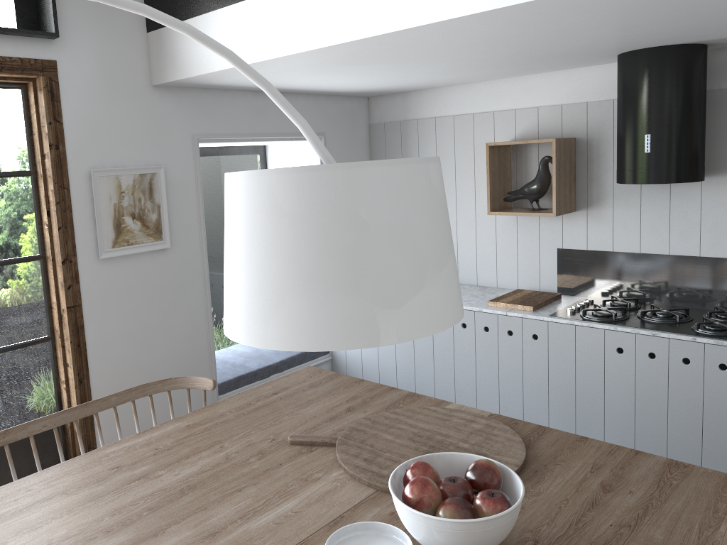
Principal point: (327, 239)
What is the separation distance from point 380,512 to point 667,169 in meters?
2.39

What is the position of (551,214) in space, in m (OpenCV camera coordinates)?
(1.31, -0.14, 3.68)

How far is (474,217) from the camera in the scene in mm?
4363

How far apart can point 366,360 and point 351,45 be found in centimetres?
251

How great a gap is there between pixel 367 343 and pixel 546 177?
315 centimetres

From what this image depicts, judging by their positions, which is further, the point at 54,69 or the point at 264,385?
the point at 54,69

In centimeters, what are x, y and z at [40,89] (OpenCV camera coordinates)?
(-142, -73, 309)

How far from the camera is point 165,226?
3585 millimetres

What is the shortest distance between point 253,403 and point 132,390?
0.51 m

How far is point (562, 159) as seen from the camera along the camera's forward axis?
369cm

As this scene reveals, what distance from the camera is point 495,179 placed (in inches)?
157

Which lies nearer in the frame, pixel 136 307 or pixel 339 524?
pixel 339 524

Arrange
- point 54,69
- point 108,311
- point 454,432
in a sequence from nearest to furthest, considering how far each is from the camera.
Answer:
point 454,432
point 54,69
point 108,311

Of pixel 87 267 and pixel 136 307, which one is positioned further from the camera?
pixel 136 307

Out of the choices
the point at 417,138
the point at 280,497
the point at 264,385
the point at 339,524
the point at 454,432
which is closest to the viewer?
the point at 339,524

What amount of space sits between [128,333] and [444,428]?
79.5 inches

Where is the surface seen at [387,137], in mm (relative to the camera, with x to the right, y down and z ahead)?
(460, -775, 4783)

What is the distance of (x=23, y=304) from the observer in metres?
3.19

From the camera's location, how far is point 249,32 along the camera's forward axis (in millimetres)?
2892

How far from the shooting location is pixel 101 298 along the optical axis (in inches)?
132

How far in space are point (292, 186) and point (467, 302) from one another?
124 inches

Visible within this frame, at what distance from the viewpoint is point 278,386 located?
2.65m

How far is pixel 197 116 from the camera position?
3733mm
